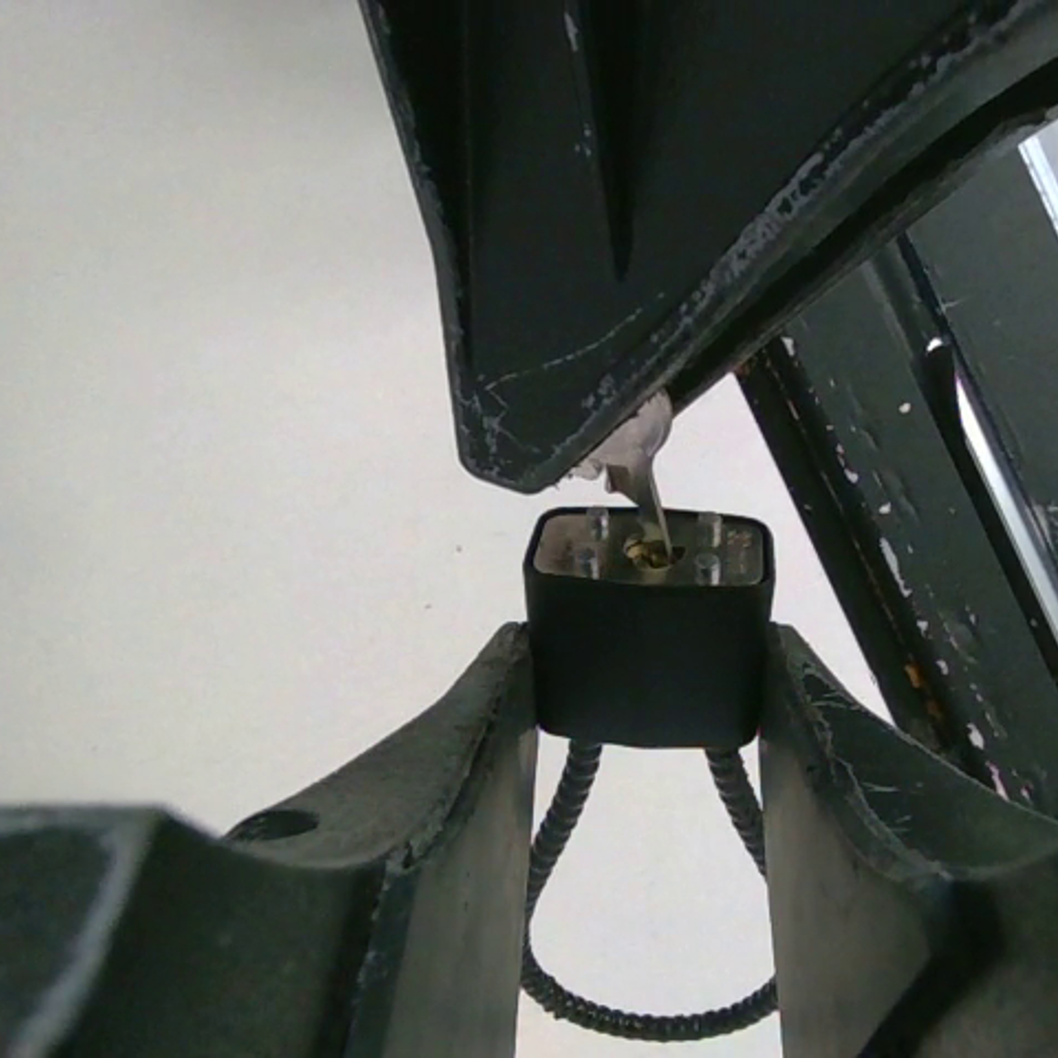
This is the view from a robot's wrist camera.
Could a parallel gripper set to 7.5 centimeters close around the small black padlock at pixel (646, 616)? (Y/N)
Y
